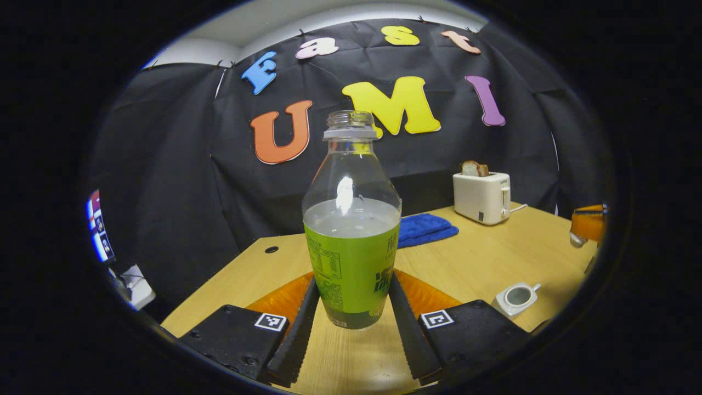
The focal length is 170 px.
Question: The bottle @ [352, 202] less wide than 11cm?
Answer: yes

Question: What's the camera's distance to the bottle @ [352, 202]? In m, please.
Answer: ~0.091m

